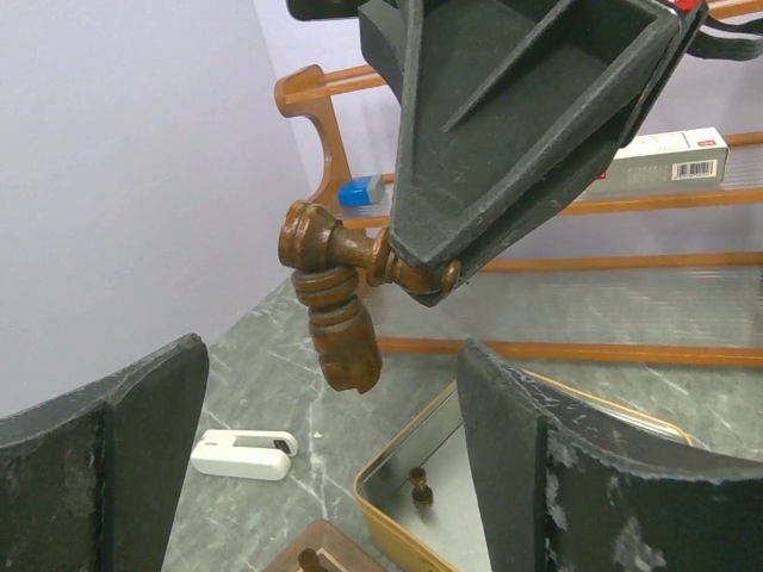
Determine the axial distance between the fingertips and the pawn at (417, 476). Measure in m. Round it. Leave out the unit.
=> 0.06
How far laterally do the gripper fingers have to travel to be aligned with the pawn at (417, 476)? Measure in m. Round it. Leave out the unit. Count right as positive.
=> +0.06
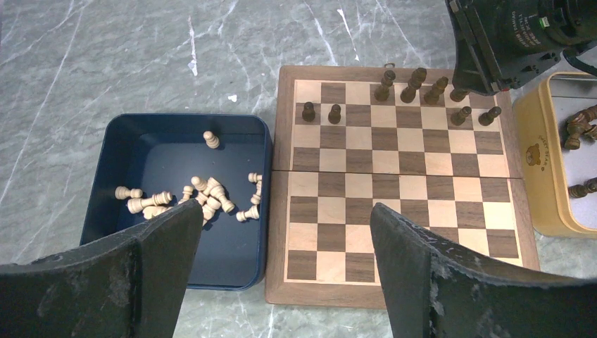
Determine the axial distance between the fingertips and the yellow tray at (554, 217). Measure in m. Round it. Leave out the unit.
=> 0.09
How far laterally do the gripper fingers have to travel to be aligned with the yellow tray at (554, 217)? Measure in m. Round it. Leave out the unit. Positive means right.
=> +0.28
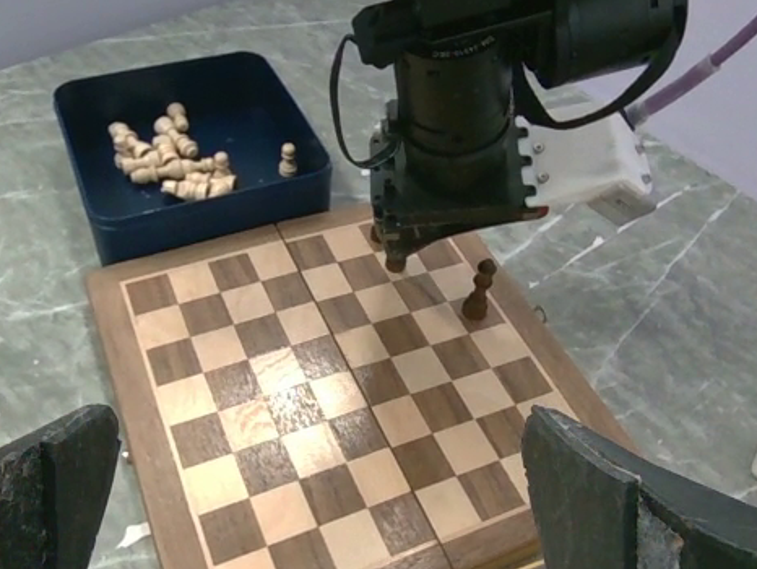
Determine the axial distance between the fingertips and the board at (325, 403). Measure in m. Round it. Leave out the unit.
=> 0.17
